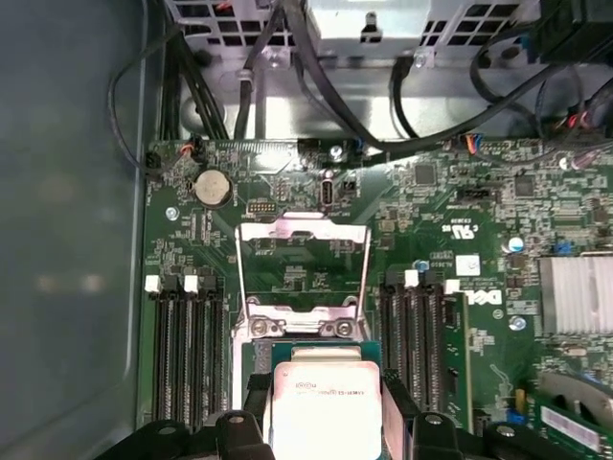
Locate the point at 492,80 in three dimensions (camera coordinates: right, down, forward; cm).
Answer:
(12.2, -10.0, 24.4)

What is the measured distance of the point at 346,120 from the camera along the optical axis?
0.183 metres

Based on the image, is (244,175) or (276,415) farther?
(244,175)

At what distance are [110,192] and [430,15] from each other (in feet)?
0.641

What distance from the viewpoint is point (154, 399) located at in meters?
0.205

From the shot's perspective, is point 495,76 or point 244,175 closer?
point 244,175

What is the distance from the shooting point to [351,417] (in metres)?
0.146

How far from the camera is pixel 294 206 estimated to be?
0.219 metres

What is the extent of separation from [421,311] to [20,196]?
0.188 m

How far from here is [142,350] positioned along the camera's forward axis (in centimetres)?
20.8

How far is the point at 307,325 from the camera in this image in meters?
0.206

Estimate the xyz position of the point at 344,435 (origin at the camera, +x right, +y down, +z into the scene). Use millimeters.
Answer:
(15, 77, 144)

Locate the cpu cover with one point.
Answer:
(303, 226)

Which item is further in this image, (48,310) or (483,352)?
(483,352)

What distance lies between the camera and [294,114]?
0.790 feet

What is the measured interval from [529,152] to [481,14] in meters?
0.083

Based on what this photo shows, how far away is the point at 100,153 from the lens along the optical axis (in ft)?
0.583

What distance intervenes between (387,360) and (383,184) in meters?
0.099
